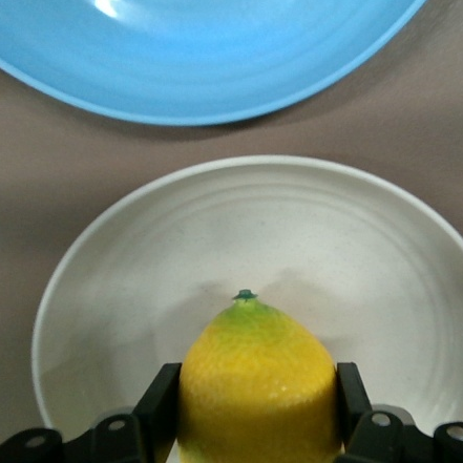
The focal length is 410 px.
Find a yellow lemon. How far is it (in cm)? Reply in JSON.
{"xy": [256, 397], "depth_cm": 12.6}
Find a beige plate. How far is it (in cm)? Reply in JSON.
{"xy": [369, 252], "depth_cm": 15.5}
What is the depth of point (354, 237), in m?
0.153
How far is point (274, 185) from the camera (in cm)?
14.4
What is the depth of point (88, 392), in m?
0.168
